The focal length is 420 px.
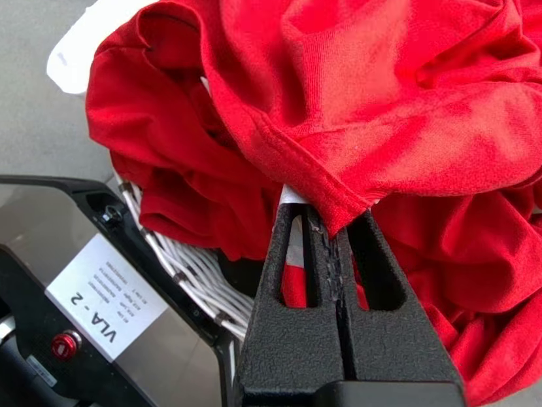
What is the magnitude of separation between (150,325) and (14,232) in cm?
15.7

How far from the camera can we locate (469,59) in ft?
0.48

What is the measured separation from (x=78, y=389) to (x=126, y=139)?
13.35 inches

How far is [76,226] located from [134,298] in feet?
0.28

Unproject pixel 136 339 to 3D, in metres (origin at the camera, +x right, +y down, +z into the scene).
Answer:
(-0.129, 0.129, 0.411)

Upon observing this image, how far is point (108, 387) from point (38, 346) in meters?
0.08

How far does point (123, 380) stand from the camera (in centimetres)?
41.0

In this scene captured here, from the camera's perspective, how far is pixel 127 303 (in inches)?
16.01

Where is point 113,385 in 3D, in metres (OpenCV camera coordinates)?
(-0.152, 0.174, 0.415)

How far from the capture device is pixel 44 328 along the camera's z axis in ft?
1.39

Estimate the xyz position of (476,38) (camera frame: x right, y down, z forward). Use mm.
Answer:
(71, -57, 144)

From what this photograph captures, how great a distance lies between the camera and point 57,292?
0.41 metres

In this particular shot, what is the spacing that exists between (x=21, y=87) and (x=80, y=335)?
0.43 m

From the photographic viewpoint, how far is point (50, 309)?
418mm

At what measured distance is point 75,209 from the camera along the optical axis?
1.305ft

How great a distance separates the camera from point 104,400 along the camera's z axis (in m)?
0.42

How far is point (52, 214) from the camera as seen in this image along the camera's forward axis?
0.40 meters

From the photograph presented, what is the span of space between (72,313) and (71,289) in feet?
0.08
